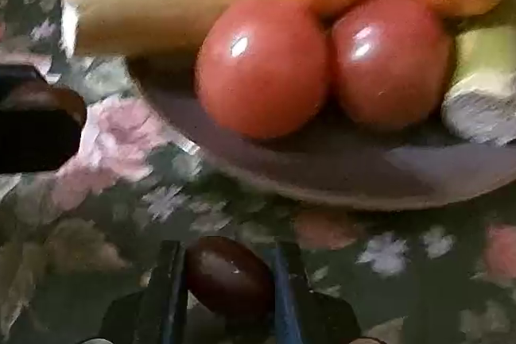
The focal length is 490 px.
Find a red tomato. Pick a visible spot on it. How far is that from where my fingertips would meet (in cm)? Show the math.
Where the fingertips would meet: pixel (228, 275), depth ≈ 12.9 cm
Red tomato: pixel (261, 74), depth ≈ 14.9 cm
Ahead = object depth − fingertip depth = 14.9 − 12.9 = 2.0 cm
Right of the fingertips ≈ 1.0 cm
Down from the fingertips ≈ -5.7 cm
Distance = √(ahead² + right² + down²) = √(2.0² + 1.0² + (-5.7)²) = 6.1 cm
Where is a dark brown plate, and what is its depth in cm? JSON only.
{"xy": [327, 163], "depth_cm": 16.1}
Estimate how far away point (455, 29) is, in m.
0.163
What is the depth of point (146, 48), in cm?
17.7
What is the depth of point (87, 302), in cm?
13.9
